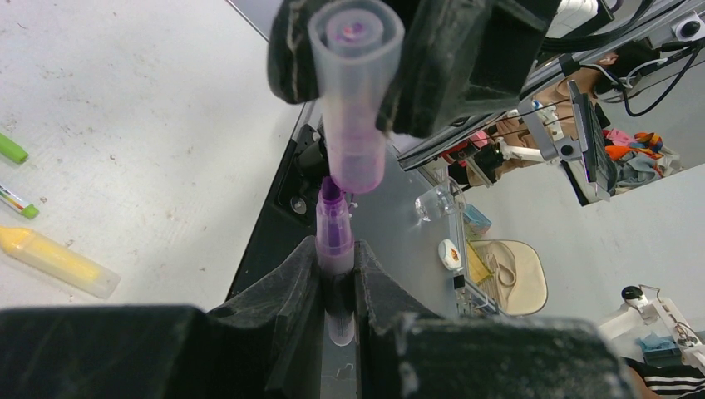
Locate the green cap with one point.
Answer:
(12, 148)

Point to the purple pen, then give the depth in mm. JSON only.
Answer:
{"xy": [335, 241], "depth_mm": 100}

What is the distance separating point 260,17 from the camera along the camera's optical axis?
711 millimetres

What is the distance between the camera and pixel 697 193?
207.3 centimetres

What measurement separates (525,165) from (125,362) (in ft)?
5.619

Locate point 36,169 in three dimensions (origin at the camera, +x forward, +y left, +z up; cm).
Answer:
(32.0, 28.2, 3.1)

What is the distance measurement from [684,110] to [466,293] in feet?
8.665

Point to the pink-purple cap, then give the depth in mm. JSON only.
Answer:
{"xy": [353, 108], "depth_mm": 55}

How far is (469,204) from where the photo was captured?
3051 mm

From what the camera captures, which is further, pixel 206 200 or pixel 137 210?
pixel 206 200

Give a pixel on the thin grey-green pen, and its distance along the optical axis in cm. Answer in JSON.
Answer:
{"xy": [17, 202], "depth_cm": 29.5}

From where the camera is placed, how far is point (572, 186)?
2.621m

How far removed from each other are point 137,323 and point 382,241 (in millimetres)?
666

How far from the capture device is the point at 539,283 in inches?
57.73

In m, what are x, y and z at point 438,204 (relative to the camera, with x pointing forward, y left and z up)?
(0.857, -0.210, 0.000)

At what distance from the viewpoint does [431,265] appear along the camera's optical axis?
0.798 meters

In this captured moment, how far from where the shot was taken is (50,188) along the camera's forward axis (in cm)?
32.2

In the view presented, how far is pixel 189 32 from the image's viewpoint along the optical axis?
0.535m

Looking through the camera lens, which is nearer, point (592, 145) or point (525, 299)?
point (592, 145)

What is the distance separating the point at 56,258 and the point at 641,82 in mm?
810

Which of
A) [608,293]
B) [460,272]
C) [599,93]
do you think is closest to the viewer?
[599,93]
